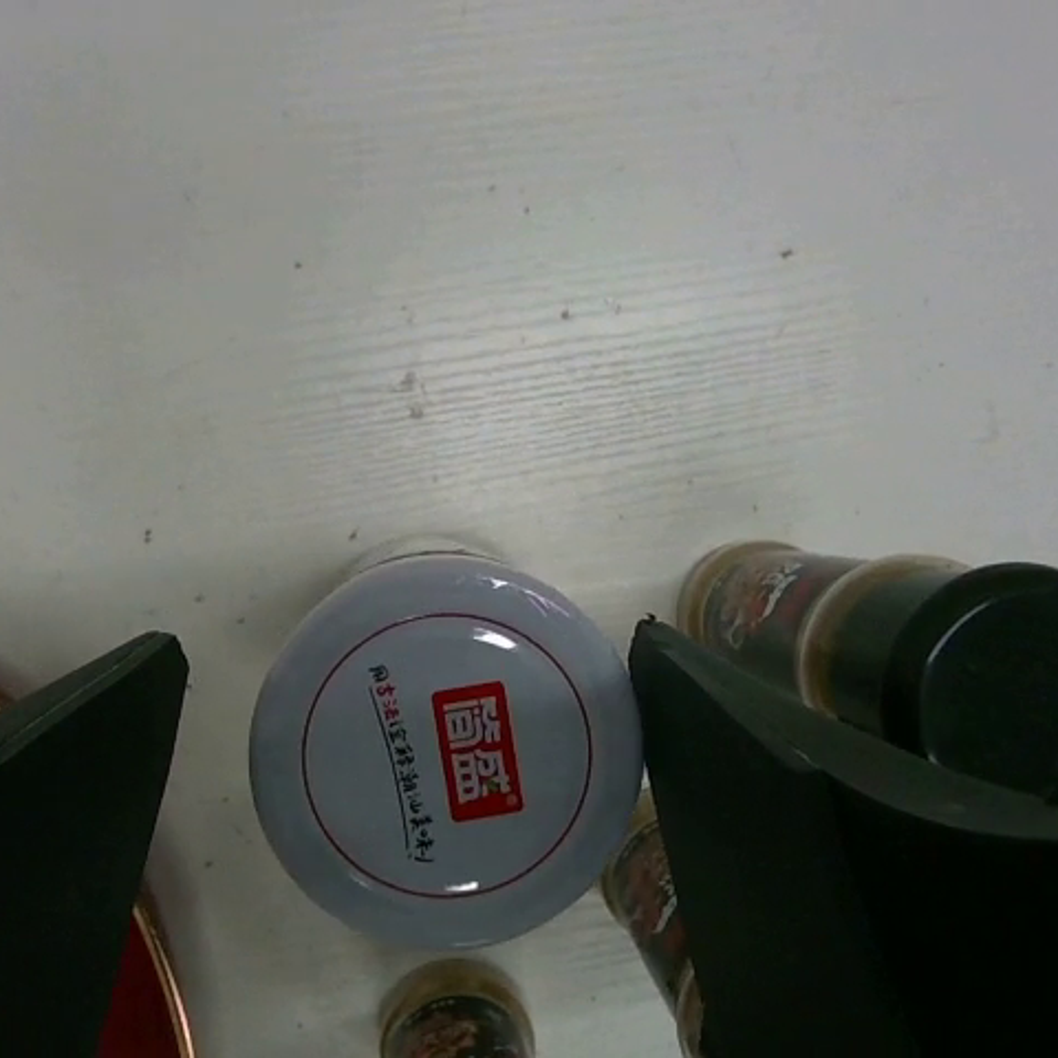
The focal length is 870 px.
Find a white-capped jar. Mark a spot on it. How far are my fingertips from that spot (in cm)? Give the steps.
Where the fingertips would meet: pixel (404, 649), depth ≈ 14.9 cm
White-capped jar: pixel (446, 732), depth ≈ 13.3 cm
Ahead = object depth − fingertip depth = 13.3 − 14.9 = -1.6 cm
Right of the fingertips ≈ 0.7 cm
Down from the fingertips ≈ 1.1 cm
Distance = √(ahead² + right² + down²) = √((-1.6)² + 0.7² + 1.1²) = 2.1 cm
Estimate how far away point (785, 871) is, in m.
0.08
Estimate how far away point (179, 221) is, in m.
0.22
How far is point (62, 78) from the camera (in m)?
0.22
